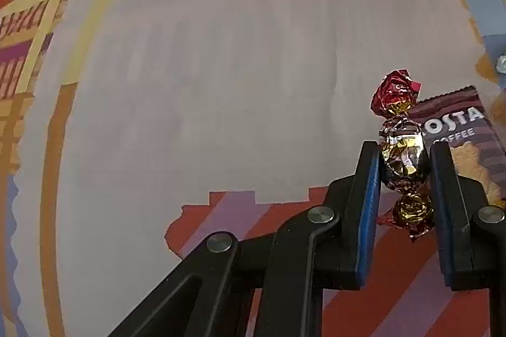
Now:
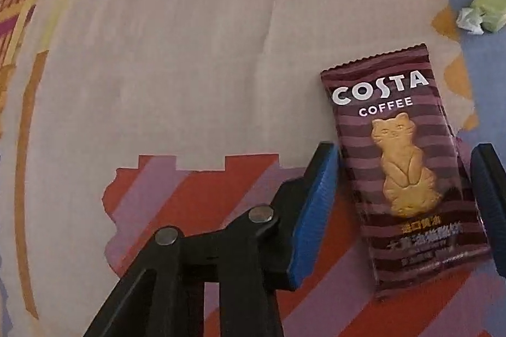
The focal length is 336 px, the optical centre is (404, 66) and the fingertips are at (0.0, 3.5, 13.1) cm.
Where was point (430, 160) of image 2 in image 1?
[494, 176]
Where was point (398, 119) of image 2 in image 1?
[466, 146]
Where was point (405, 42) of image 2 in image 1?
[457, 85]
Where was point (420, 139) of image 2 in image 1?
[484, 160]
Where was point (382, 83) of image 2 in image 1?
[448, 118]
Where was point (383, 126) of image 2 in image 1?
[456, 152]
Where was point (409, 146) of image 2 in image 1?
[477, 166]
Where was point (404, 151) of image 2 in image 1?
[474, 170]
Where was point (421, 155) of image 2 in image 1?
[487, 173]
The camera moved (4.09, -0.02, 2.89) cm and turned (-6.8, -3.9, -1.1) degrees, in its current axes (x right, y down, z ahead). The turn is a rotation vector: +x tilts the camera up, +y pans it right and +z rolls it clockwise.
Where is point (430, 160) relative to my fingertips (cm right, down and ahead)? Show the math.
Same point in image 1: (494, 176)
Lens distortion: small
Corrected for the turn = (494, 176) rotated by (6.8, 3.9, 1.1) degrees = (514, 137)
Disparity in x = 514 - 430 = 84 px
Pixels from centre = 514 - 404 = 110 px
Depth = (focal length * move right - pixels from centre * move ahead) / disparity = (336 * 4.09 - 110 * 2.89) / 84 = (1374.24 - 317.9) / 84 = 1056.34 / 84 = 12.6 cm
Right of the camera = (x - centre x) * depth / focal length = (430 - 404) * 12.6 / 336 = 1.0 cm
Down from the camera = (y - centre y) * depth / focal length = (160 - 66) * 12.6 / 336 = 3.5 cm
From the fingertips = (right, down, depth) - fingertips = (1.0, 3.5, 12.6) - (0.0, 3.5, 13.1) = (1.0, 0.0, -0.5) cm
Between the fingers? yes
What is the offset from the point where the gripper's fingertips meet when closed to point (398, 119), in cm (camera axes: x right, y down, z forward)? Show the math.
Same point in image 1: (466, 146)
Lens distortion: small
Corrected for the turn = (466, 146) rotated by (6.8, 3.9, 1.1) degrees = (487, 107)
Disparity in x = 487 - 398 = 89 px
Pixels from centre = 487 - 404 = 83 px
Depth = (focal length * move right - pixels from centre * move ahead) / disparity = (336 * 4.09 - 83 * 2.89) / 89 = (1374.24 - 239.87) / 89 = 1134.37 / 89 = 12.7 cm
Right of the camera = (x - centre x) * depth / focal length = (398 - 404) * 12.7 / 336 = -0.2 cm
Down from the camera = (y - centre y) * depth / focal length = (119 - 66) * 12.7 / 336 = 2.0 cm
From the fingertips = (right, down, depth) - fingertips = (-0.2, 2.0, 12.7) - (0.0, 3.5, 13.1) = (-0.2, -1.5, -0.4) cm
Between the fingers? maybe
